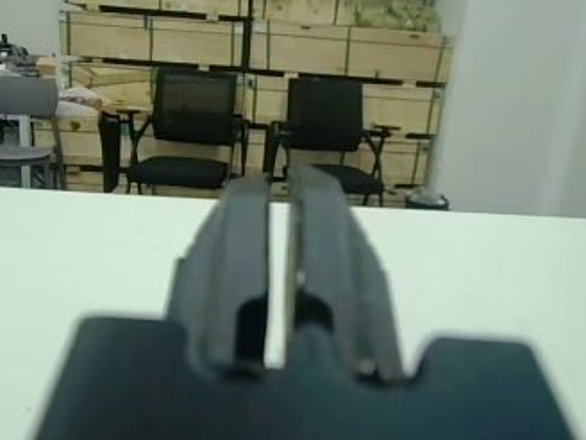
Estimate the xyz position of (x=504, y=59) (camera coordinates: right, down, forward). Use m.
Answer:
(1.019, -0.771, 2.605)

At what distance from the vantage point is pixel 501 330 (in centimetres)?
40.2

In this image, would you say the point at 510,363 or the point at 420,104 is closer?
the point at 510,363

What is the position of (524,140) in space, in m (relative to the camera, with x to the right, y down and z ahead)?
(1.159, -0.398, 2.707)

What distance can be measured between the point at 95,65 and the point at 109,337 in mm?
3221

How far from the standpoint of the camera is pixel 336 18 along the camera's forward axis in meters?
2.87

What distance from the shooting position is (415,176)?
2.98m

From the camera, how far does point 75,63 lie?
116.65 inches

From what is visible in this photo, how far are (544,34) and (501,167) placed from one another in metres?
0.65

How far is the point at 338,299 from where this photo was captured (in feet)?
0.26

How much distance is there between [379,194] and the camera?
2678 millimetres

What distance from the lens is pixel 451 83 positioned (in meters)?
2.70

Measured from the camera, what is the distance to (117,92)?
2971 mm

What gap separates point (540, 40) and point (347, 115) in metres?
0.96

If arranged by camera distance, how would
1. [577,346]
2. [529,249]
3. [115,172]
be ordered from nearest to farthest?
1. [577,346]
2. [529,249]
3. [115,172]

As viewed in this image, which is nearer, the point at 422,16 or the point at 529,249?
the point at 529,249

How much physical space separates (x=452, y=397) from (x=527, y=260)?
0.55m

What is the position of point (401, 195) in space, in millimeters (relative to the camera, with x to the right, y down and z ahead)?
(603, -134, 2980)

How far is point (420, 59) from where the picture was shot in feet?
9.08

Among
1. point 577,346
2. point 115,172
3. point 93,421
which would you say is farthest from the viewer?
point 115,172

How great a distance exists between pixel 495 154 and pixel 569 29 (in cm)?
64.6

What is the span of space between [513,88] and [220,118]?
1.47 metres

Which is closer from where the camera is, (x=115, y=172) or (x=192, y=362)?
(x=192, y=362)
